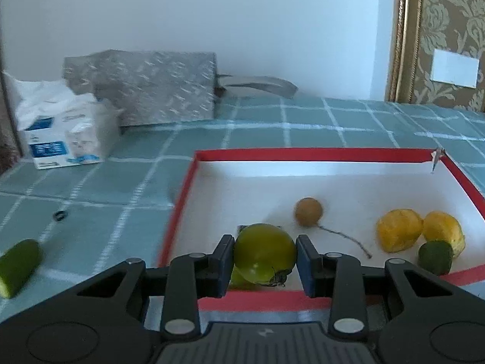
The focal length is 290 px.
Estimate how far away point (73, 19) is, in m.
0.64
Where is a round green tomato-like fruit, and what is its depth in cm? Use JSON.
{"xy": [264, 253], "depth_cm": 13.7}
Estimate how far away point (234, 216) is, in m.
0.29
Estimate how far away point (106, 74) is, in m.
0.43
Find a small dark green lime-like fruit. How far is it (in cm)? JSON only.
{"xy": [435, 257], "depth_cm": 20.3}
